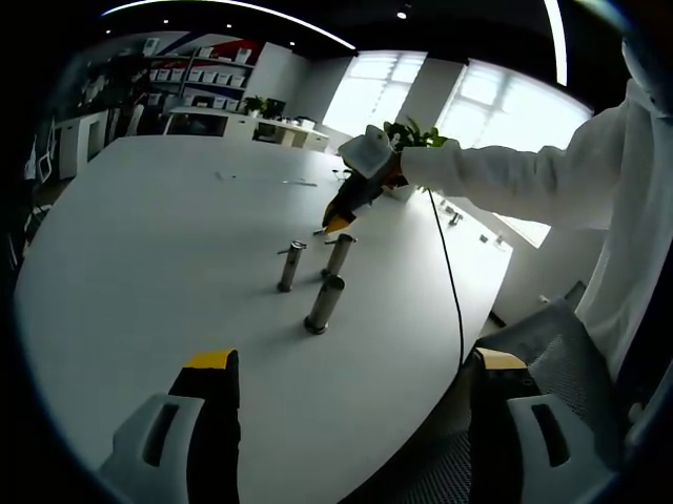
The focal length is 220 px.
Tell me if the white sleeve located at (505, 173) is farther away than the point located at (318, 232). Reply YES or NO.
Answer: NO
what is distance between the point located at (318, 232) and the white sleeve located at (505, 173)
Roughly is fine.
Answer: ~325 millimetres
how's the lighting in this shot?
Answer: bright windows, dark edges and ceiling
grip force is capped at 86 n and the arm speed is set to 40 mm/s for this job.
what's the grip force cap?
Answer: 86 n
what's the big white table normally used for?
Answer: it's used for holding things at a handy height while people work on them.
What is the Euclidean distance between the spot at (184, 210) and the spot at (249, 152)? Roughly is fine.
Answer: ~531 millimetres
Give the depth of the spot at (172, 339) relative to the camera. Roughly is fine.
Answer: ~140 millimetres
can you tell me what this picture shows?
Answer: a wide fisheye view of a white table with three upright metal cylinders or pins on it, a gripper's two yellow-tipped fingers at the bottom, and a white-sleeved arm holding another gripping tool near the pins.
